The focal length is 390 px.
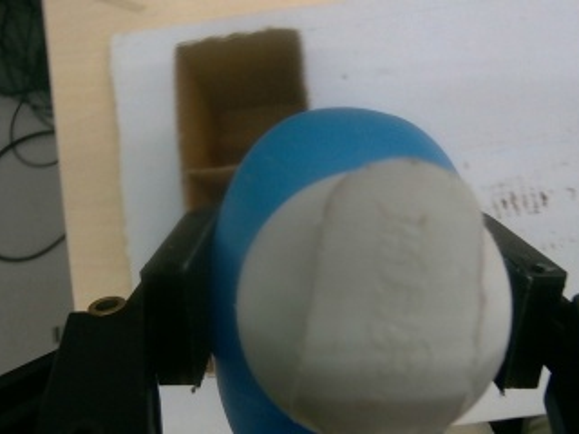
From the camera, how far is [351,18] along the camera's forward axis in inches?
18.29

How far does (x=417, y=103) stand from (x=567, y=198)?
200mm

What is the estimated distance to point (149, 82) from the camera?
0.476 m

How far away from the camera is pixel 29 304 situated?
1169mm

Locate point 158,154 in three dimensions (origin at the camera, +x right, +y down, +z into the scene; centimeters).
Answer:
(-15.6, -7.4, 46.9)

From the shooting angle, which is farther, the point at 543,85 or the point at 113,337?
the point at 543,85

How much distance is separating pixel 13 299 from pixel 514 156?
1341 millimetres

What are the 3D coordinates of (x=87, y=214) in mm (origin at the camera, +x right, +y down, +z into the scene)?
(-248, -3, 484)

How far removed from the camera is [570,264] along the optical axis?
433mm

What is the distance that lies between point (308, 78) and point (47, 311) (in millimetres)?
1109

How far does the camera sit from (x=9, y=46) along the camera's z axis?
1189 millimetres

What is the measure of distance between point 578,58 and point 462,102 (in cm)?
14.3

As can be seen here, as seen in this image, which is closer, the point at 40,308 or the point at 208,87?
the point at 208,87

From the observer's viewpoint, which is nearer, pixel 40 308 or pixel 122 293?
pixel 122 293

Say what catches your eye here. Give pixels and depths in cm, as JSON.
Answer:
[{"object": "white cap", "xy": [373, 293], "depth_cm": 5.8}]

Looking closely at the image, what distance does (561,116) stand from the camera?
0.443m

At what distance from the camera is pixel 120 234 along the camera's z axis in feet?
1.572

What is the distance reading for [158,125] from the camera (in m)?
0.471
